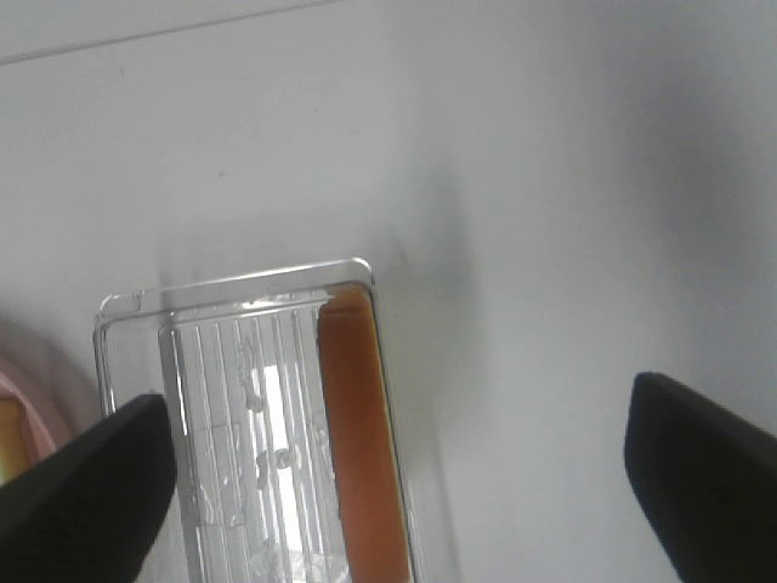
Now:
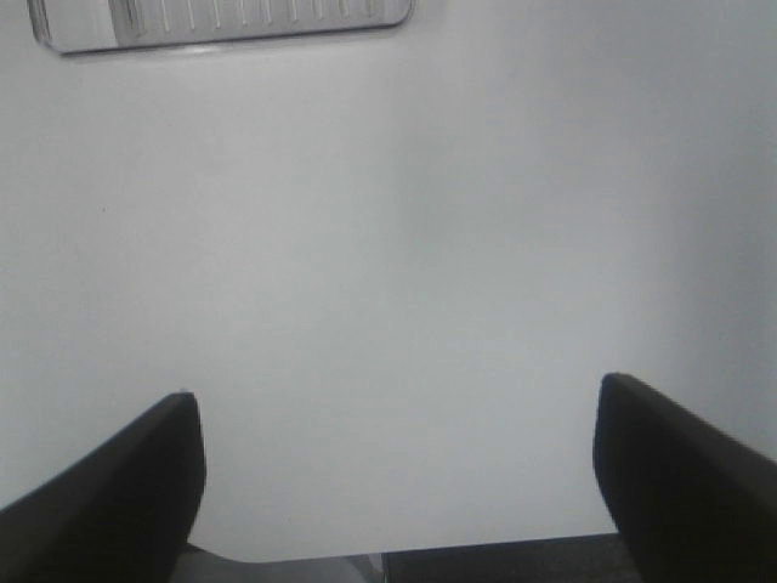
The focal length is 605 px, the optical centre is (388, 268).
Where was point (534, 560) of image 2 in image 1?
out of view
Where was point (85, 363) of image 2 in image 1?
out of view
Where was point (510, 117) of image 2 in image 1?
out of view
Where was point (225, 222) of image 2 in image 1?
out of view
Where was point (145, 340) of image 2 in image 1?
out of view
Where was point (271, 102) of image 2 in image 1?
out of view
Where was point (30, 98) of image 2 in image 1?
out of view
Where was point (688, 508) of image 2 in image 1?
on the gripper
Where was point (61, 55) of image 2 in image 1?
out of view
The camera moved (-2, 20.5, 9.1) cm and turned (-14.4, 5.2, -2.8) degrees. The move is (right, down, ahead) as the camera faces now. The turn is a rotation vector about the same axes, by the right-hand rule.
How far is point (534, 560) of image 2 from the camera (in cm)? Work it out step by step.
Same point in image 1: out of view, so can't triangulate
Depth by eye: about 31.0 cm
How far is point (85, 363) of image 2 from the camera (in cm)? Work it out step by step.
Same point in image 1: out of view, so can't triangulate
Depth by eye: about 29.0 cm
